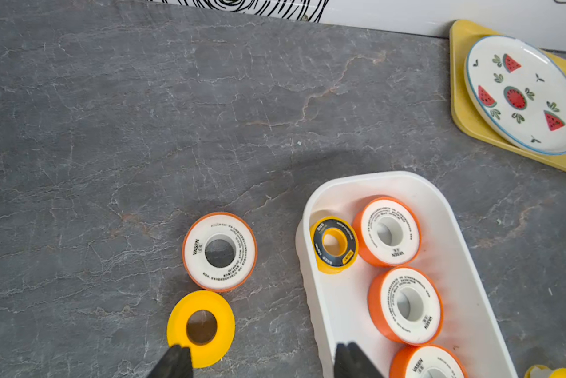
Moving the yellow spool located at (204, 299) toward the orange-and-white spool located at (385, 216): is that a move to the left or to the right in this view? right
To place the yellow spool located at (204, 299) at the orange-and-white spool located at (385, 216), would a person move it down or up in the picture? up
